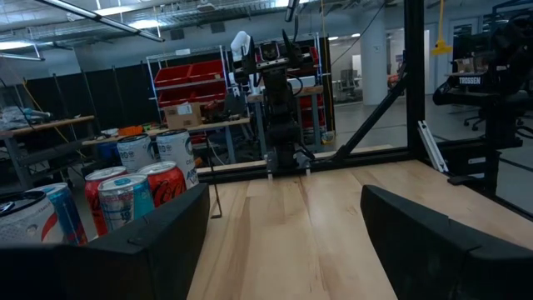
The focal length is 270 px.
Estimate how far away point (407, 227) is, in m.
0.079
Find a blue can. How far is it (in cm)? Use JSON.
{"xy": [58, 192], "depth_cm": 29.8}
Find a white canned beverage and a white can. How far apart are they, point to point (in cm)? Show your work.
White canned beverage: at (30, 226), depth ≈ 20.2 cm
White can: at (134, 146), depth ≈ 46.2 cm
Gap across the image ≈ 8.4 cm
Depth gap = 46.2 - 20.2 = 26.0 cm
Distance = sqrt(gap across the image^2 + depth gap^2) = sqrt(8.4^2 + 26.0^2) = 27.3 cm
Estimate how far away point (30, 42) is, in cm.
446.6
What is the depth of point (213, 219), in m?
0.566
